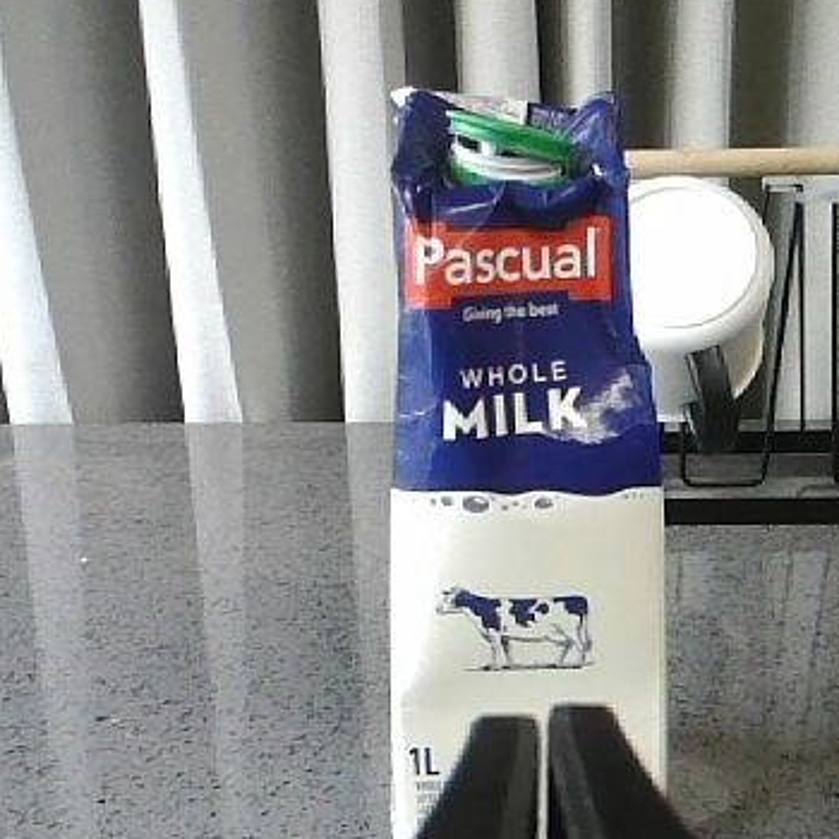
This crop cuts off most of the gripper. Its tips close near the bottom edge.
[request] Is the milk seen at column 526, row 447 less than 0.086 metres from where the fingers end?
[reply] No.
